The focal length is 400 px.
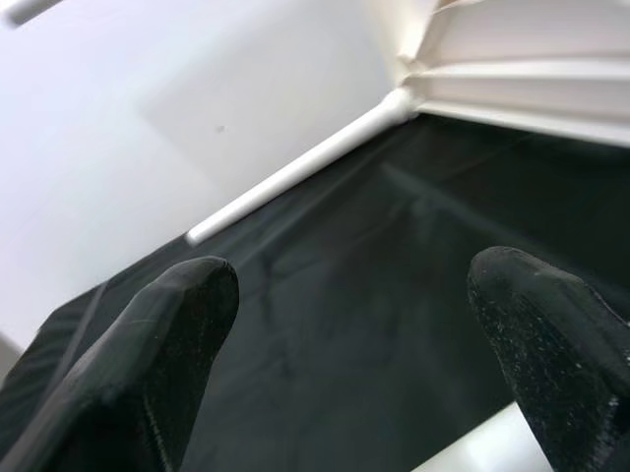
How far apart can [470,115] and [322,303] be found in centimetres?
31.2

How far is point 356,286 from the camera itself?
376mm

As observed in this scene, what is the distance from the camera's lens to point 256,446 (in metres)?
0.278

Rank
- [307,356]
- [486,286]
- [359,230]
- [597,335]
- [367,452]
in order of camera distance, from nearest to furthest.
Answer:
[597,335]
[486,286]
[367,452]
[307,356]
[359,230]

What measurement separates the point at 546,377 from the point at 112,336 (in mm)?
74

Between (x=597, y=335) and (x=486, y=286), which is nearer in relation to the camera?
(x=597, y=335)

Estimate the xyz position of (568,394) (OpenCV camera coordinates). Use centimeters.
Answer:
(4.1, 2.6, 6.5)

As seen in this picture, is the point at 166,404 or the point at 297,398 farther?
the point at 297,398

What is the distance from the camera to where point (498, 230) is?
34.1 centimetres

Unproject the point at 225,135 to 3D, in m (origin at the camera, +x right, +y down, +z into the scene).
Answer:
(-0.151, -0.161, 0.651)

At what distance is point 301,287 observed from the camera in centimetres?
42.4

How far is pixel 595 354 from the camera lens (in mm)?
59

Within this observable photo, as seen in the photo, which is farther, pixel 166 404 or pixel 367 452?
pixel 367 452

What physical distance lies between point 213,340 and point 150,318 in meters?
0.022

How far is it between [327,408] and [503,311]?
21.9 centimetres

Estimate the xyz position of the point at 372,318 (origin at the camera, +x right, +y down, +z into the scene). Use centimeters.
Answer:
(4.3, 6.8, 32.8)

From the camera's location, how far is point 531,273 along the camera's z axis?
7.7 cm

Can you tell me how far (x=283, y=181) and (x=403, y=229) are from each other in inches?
11.11

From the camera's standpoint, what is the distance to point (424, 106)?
1.948 feet

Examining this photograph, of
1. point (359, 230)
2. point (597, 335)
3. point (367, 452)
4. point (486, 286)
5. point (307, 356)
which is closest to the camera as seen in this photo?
point (597, 335)

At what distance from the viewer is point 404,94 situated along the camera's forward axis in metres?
0.602

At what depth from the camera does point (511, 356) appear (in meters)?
0.084
